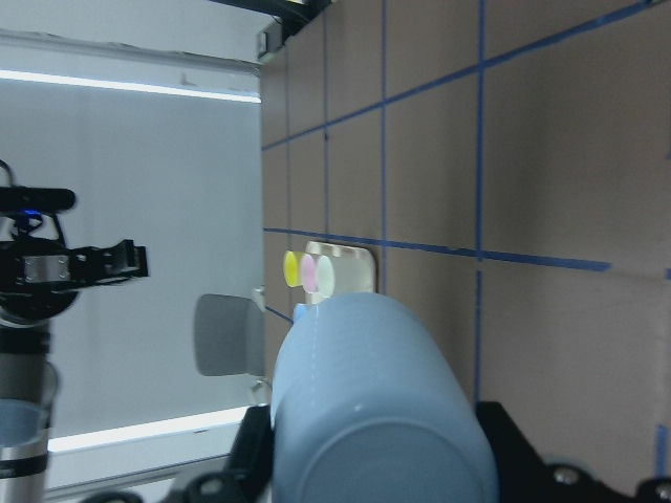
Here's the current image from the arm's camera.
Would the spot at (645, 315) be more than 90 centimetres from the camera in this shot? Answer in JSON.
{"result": false}
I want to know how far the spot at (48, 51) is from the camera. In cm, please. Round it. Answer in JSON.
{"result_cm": 132}
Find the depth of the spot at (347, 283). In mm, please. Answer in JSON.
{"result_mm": 866}
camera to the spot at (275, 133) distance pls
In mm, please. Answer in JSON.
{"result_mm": 1357}
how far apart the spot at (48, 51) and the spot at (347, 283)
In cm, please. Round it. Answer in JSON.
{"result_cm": 110}
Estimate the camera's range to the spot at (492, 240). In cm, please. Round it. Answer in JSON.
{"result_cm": 61}
